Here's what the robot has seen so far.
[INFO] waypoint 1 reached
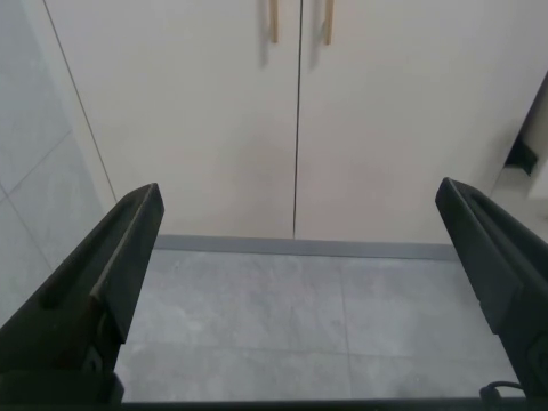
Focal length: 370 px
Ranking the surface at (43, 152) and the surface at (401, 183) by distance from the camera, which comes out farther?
surface at (401, 183)
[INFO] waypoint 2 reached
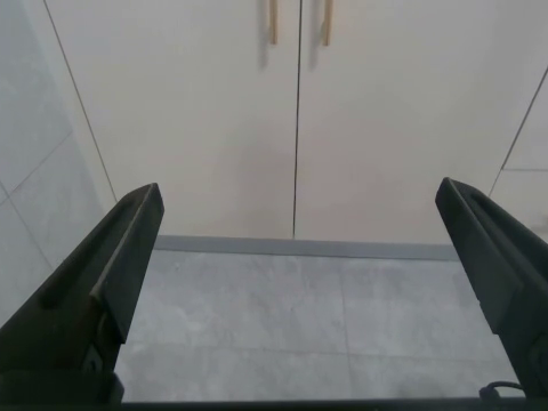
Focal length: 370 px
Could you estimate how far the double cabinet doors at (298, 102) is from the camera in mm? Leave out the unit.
638
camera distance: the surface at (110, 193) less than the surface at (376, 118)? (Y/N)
N
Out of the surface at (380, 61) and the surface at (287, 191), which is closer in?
surface at (380, 61)
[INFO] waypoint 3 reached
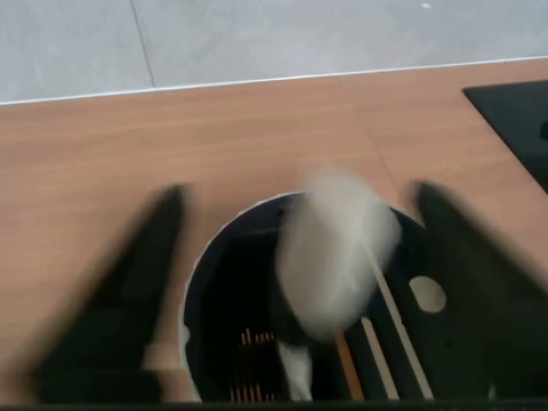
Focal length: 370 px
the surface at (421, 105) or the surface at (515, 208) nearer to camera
surface at (515, 208)
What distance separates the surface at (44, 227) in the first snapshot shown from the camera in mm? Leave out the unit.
624
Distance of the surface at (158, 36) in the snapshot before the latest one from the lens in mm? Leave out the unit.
577
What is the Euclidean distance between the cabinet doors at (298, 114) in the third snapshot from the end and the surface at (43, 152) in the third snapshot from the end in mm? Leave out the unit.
439
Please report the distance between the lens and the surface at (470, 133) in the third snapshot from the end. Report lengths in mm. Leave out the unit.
652
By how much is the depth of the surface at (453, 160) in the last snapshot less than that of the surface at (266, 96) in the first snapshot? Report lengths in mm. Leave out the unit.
131
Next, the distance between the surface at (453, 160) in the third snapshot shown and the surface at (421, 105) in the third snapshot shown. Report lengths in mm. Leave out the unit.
126
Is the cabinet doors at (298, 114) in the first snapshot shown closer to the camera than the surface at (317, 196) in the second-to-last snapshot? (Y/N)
Y
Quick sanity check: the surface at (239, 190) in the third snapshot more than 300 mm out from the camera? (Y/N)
Y
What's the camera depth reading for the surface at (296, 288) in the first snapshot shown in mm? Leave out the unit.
897
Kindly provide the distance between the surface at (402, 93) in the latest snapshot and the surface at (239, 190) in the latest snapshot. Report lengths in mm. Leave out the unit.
344
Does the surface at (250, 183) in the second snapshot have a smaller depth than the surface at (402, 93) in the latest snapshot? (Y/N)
N
